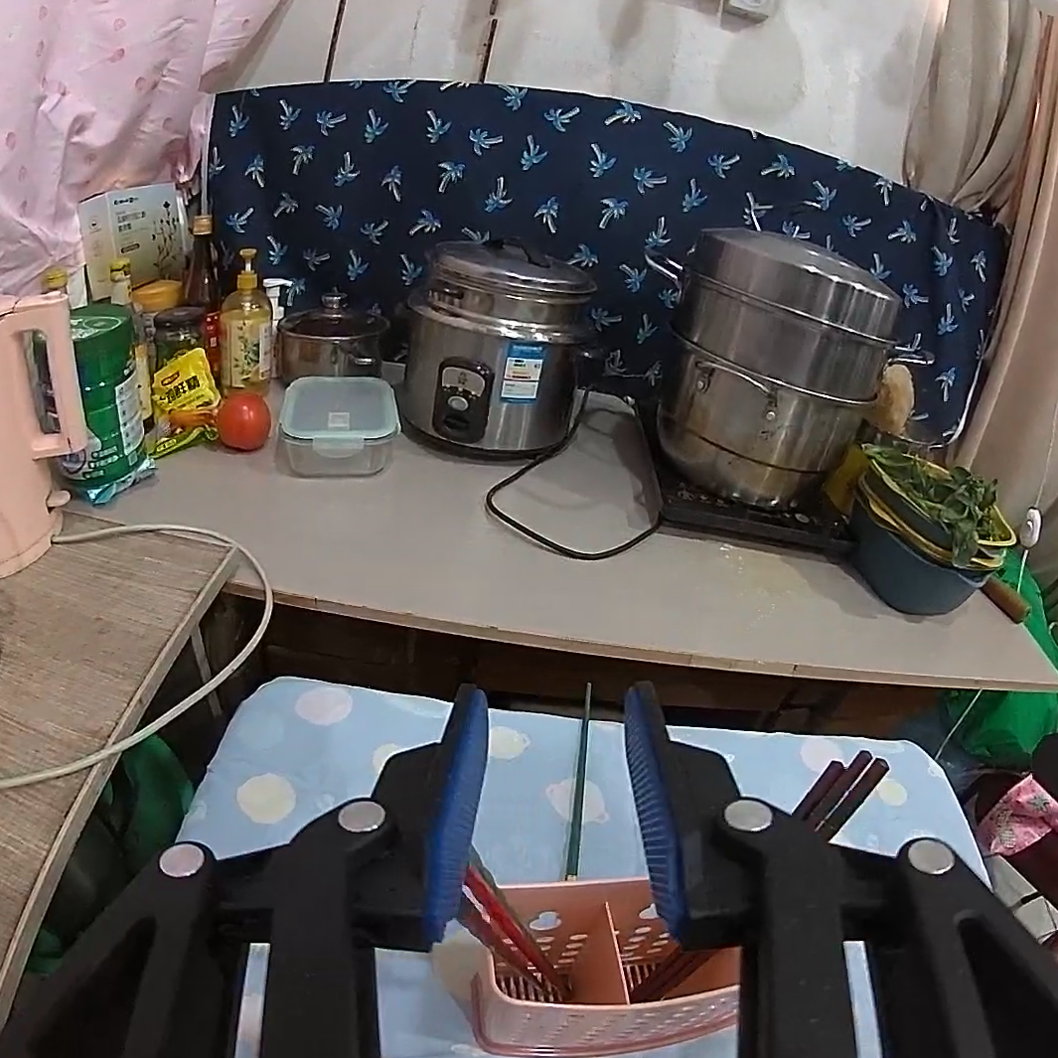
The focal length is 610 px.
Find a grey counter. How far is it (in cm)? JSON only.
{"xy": [455, 531], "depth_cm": 66.9}
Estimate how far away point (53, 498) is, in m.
0.456
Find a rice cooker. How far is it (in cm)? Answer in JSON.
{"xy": [494, 362], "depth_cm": 72.4}
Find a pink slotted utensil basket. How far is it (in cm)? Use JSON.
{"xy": [602, 1008], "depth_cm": 19.8}
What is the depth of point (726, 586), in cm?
67.9
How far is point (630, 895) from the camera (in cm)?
26.3
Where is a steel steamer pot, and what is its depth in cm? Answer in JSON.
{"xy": [772, 372], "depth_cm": 65.0}
